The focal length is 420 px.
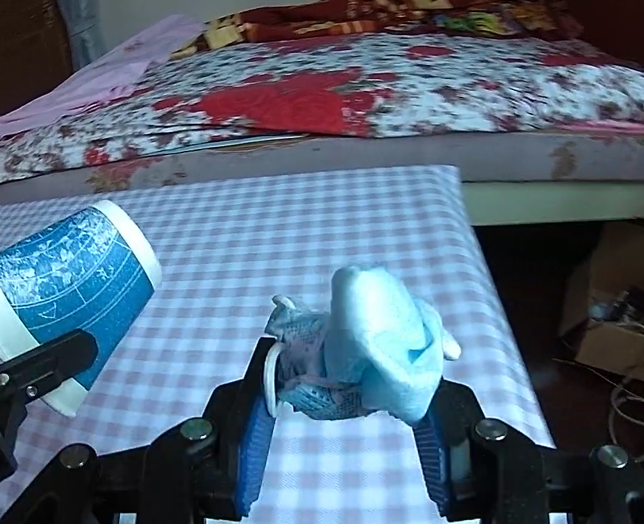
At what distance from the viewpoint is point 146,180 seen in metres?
0.711

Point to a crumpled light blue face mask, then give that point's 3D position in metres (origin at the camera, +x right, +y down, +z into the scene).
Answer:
(375, 346), at (0.011, 0.018, 0.086)

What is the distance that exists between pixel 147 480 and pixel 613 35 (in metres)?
1.397

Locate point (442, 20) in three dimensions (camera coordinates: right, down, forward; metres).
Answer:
(0.401, -0.808, 1.185)

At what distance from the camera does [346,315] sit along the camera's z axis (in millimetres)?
91

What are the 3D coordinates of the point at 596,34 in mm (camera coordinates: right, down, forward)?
(869, -715, 962)

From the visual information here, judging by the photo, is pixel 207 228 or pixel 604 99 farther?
pixel 604 99

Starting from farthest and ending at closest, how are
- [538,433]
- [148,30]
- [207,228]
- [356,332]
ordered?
[148,30] > [207,228] > [538,433] > [356,332]

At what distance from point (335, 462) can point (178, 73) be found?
1.064 m

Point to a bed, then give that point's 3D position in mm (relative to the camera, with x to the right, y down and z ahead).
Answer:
(368, 101), at (76, -266, 651)

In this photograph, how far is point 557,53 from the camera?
914mm

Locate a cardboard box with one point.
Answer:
[626,319]

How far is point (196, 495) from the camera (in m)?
0.066

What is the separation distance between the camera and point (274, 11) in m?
1.435

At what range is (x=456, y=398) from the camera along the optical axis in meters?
0.088

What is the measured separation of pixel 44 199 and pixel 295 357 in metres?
0.877

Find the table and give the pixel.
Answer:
(321, 223)

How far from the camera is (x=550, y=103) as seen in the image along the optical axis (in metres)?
0.613

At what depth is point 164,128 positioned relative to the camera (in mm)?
674

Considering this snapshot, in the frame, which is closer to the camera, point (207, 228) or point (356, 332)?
point (356, 332)

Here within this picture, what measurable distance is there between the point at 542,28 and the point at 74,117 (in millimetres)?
1389
